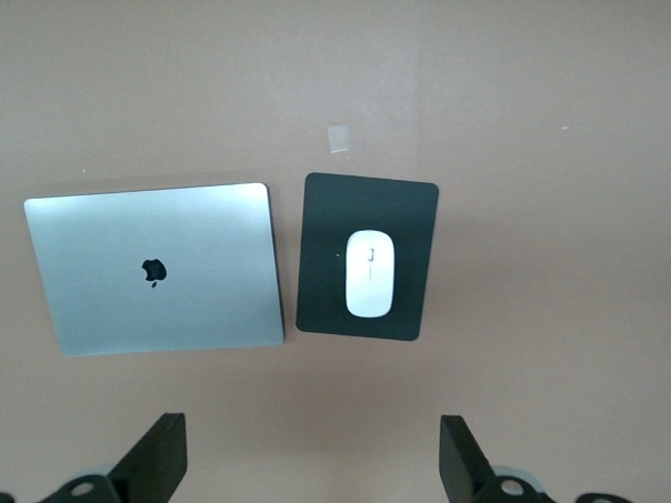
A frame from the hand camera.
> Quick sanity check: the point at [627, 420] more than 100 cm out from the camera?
nope
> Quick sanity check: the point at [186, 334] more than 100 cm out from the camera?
nope
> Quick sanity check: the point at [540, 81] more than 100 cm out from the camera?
nope
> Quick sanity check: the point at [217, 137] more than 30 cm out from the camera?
yep
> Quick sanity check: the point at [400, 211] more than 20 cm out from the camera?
yep
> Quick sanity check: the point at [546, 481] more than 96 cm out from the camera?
nope
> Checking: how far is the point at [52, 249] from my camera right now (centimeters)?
53.9
